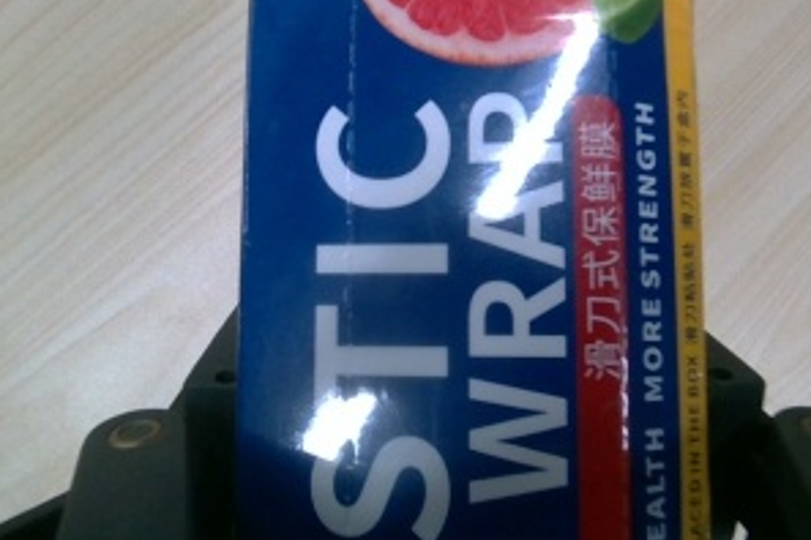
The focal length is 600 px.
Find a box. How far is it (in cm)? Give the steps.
Position in the image: (473, 462)
Endpoints: (241, 286), (700, 286)
Size in the image = 700 - 241 = 459 px
Physical size: about 5.4 cm
Depth = focal length * physical size / size in the image = 600 * 5.4 / 459 = 7.1 cm
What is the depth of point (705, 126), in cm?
24.3
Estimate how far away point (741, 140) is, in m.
0.245
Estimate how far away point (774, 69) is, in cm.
24.8
